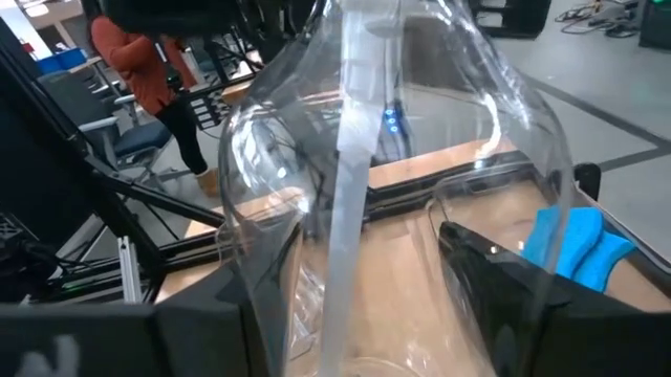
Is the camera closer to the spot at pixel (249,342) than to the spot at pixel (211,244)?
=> yes
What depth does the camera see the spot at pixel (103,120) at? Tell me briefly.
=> Roughly 111.7 inches from the viewpoint.
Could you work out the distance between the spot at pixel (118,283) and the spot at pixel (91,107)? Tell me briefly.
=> They're about 114.2 inches apart.
